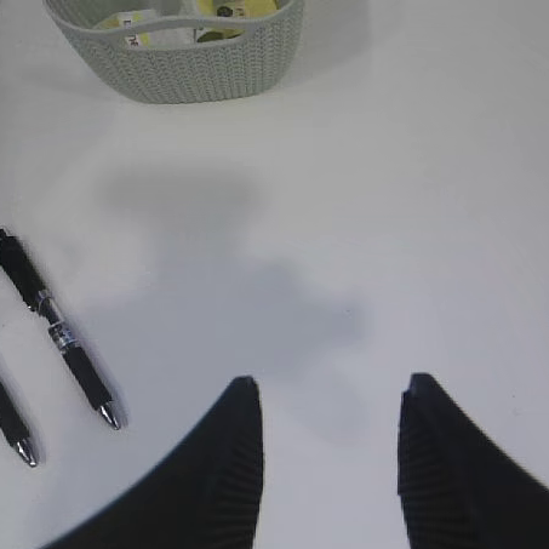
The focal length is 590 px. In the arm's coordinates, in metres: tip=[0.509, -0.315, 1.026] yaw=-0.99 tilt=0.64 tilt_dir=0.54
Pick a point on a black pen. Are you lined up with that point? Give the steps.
Black pen: pixel (12, 257)
Spot straight below the gripper: (310, 395)
Gap right in the image ~ -0.182 m
Gap up in the image ~ 0.086 m
Image right, in the arm's axes = (cos(yaw), sin(yaw)) = (cos(-0.99), sin(-0.99)) = (0.549, -0.836)
Image up, in the arm's axes = (-sin(yaw), cos(yaw)) = (0.836, 0.549)
Move = gap right * image right + gap up * image up = -0.182 * (0.549, -0.836) + 0.086 * (0.836, 0.549) = (-0.028, 0.199) m
Goal = tip + move = (0.509, -0.315) + (-0.028, 0.199) = (0.481, -0.116) m
Length of the move = sqrt((-0.028)**2 + 0.199**2) = 0.201 m
Lined up (within 0.02 m)? 0.201 >= 0.02, so no
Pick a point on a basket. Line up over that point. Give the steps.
Basket: pixel (236, 67)
Spot straight below the gripper: (310, 395)
Gap right in the image ~ -0.045 m
Gap up in the image ~ 0.199 m
Image right, in the arm's axes = (cos(yaw), sin(yaw)) = (cos(-0.99), sin(-0.99)) = (0.549, -0.836)
Image up, in the arm's axes = (-sin(yaw), cos(yaw)) = (0.836, 0.549)
Move = gap right * image right + gap up * image up = -0.045 * (0.549, -0.836) + 0.199 * (0.836, 0.549) = (0.142, 0.147) m
Goal = tip + move = (0.509, -0.315) + (0.142, 0.147) = (0.651, -0.168) m
Length of the move = sqrt(0.142**2 + 0.147**2) = 0.204 m
Lined up already (within 0.02 m)? 0.204 >= 0.02, so no
